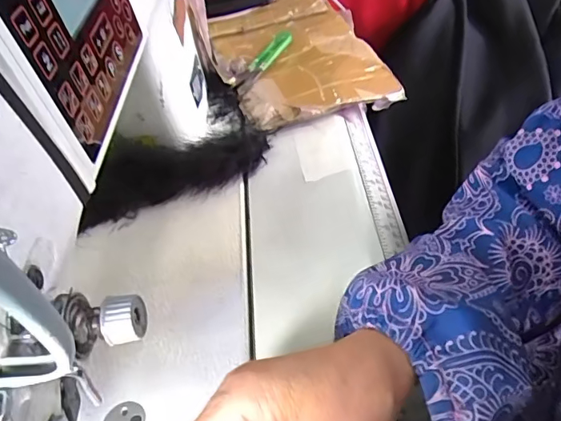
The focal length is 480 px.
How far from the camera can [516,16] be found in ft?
2.274

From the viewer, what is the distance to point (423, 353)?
0.697ft

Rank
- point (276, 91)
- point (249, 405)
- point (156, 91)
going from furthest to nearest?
point (276, 91)
point (156, 91)
point (249, 405)

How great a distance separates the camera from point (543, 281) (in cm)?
27.9

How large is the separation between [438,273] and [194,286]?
168 mm

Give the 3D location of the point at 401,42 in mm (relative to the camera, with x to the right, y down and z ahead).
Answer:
(173, -241, 678)

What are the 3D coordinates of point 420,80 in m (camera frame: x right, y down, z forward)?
(0.197, -0.183, 0.664)

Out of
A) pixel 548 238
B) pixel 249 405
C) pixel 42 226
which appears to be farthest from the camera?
pixel 548 238

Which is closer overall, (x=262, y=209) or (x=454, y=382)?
(x=454, y=382)

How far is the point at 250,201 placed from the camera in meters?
0.382

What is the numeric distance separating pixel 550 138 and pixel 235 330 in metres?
0.231

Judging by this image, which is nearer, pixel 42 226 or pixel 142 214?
pixel 42 226

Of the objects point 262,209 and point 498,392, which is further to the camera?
point 262,209

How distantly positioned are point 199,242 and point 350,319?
6.22 inches

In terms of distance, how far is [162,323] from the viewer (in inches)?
12.55

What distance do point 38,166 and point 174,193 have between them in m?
0.215

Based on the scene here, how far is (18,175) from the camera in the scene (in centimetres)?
16.7

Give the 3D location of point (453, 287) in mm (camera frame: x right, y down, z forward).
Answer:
(89, 40, 243)

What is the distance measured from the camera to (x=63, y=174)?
0.194 metres

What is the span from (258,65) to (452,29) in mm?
341

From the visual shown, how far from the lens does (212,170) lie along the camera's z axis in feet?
1.288

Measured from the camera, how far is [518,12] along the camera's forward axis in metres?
0.696

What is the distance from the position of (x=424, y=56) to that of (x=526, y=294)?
18.88 inches
